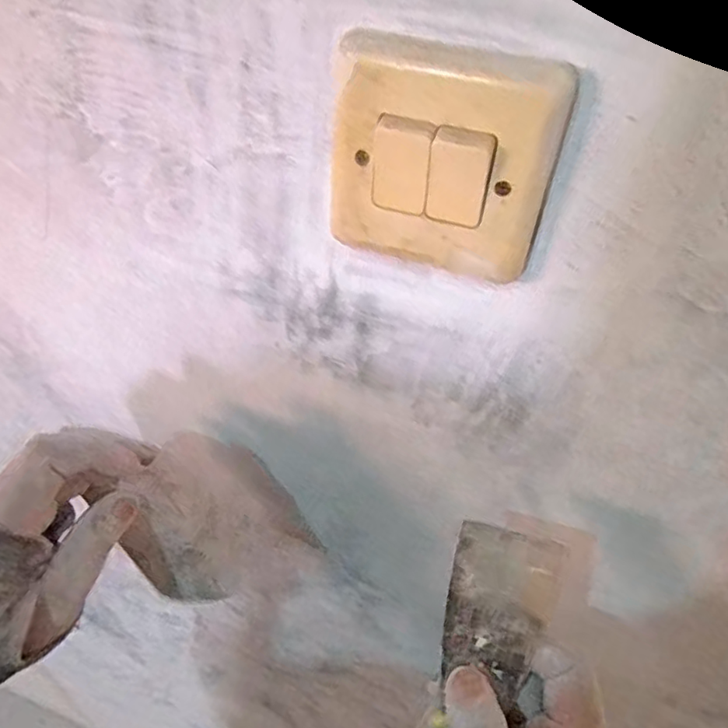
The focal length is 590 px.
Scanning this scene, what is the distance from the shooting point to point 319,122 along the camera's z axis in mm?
227

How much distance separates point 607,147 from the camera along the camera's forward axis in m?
0.196

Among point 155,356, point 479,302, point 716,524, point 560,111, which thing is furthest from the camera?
point 155,356

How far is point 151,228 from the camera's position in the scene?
294mm

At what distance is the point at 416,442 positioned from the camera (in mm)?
322

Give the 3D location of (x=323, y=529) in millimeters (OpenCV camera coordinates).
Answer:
(-27, 113, 408)

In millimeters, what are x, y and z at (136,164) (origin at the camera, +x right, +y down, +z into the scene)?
(-104, -91, 271)

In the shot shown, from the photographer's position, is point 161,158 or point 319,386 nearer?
point 161,158

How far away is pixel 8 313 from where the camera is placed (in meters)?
0.379

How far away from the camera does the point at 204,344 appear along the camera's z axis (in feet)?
1.089

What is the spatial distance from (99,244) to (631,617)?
0.363m

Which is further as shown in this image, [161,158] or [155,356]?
[155,356]

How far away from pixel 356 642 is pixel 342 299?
35.1 centimetres

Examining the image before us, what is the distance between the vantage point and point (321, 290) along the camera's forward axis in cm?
27.8

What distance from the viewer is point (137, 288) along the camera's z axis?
325mm

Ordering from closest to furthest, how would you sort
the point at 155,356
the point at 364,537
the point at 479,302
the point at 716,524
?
the point at 479,302 < the point at 716,524 < the point at 155,356 < the point at 364,537

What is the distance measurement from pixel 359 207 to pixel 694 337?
0.138m

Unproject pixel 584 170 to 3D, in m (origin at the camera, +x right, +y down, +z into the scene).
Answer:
(0.075, -0.066, 0.203)

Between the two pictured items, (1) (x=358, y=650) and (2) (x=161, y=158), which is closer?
(2) (x=161, y=158)

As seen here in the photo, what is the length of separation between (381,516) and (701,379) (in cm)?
20.8

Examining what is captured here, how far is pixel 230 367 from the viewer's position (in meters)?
0.336

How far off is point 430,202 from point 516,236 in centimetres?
3.4

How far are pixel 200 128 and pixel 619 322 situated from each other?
18.8cm
